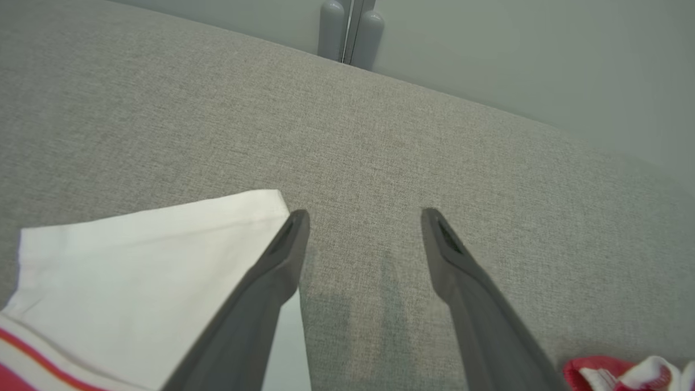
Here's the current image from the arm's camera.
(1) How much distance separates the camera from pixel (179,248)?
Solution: 15.1 cm
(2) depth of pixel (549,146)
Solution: 24.7 cm
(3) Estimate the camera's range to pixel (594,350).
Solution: 17.4 cm
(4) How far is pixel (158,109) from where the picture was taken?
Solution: 18.5 cm
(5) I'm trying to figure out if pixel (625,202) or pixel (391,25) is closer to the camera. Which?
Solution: pixel (625,202)
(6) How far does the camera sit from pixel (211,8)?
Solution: 49.2 cm
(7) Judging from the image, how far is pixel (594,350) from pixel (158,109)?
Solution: 32.7 cm
